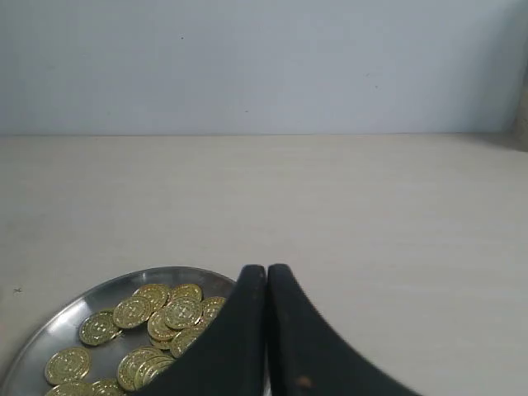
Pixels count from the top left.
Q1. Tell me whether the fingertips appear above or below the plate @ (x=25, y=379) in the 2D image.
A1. In the 2D image, the fingertips are above the plate @ (x=25, y=379).

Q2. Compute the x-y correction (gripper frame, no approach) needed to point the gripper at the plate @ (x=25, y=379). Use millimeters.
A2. The gripper should go 177 millimeters left and 170 millimeters down.

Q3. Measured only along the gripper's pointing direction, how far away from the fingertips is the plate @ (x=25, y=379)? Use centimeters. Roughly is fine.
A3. Looks like 14 centimeters.

